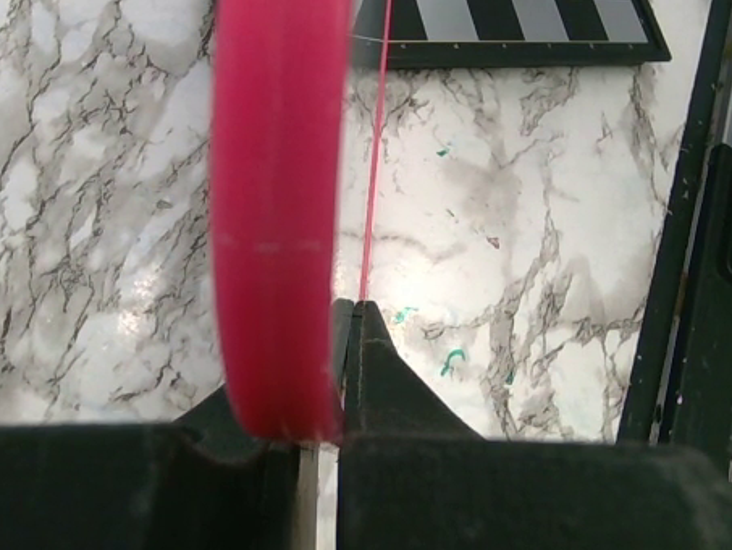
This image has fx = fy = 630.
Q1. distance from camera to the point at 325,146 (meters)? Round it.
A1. 0.06 meters from the camera.

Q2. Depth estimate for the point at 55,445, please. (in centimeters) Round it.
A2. 3 centimeters from the camera.

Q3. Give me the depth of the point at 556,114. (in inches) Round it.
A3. The camera is 16 inches from the point at 556,114.

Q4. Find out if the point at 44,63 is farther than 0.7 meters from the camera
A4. No

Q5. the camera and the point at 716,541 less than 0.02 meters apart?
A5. No

